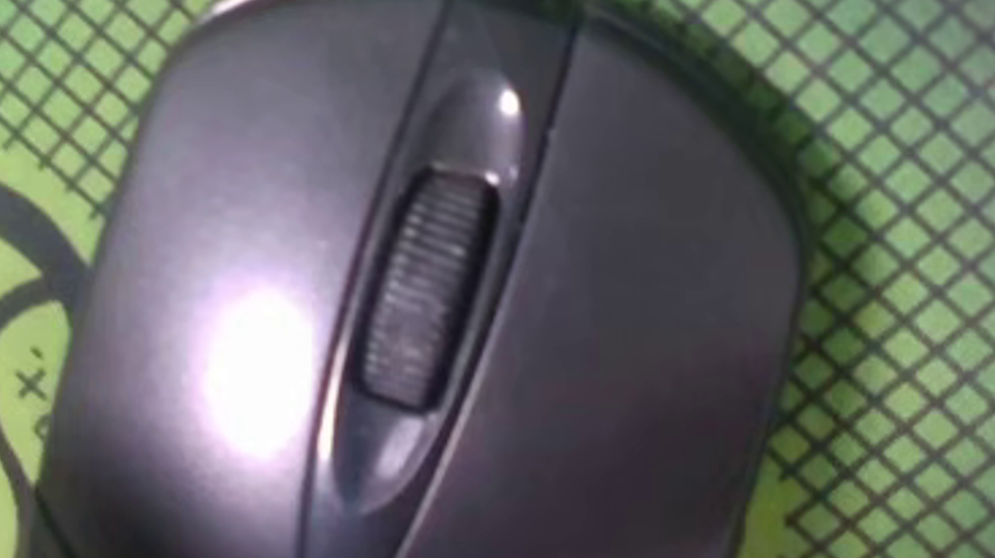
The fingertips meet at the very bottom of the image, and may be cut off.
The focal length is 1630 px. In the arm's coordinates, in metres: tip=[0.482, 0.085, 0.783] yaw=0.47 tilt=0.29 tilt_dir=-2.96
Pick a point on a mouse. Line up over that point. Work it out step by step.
Mouse: pixel (418, 385)
Spot straight below the gripper: (400, 470)
Error right in the image ≈ 0.000 m
Error up in the image ≈ 0.005 m
Image right, in the arm's axes = (cos(yaw), sin(yaw)) = (cos(0.47), sin(0.47)) = (0.892, 0.453)
Image up, in the arm's axes = (-sin(yaw), cos(yaw)) = (-0.453, 0.892)
Move = error right × image right + error up × image up = 0.000 × (0.892, 0.453) + 0.005 × (-0.453, 0.892) = (-0.002, 0.004) m
New position = tip + move = (0.482, 0.085) + (-0.002, 0.004) = (0.480, 0.089) m
Length of the move = √((-0.002)² + 0.004²) = 0.004 m
Lined up to begin with (within 0.02 m)? 0.004 < 0.02, so yes
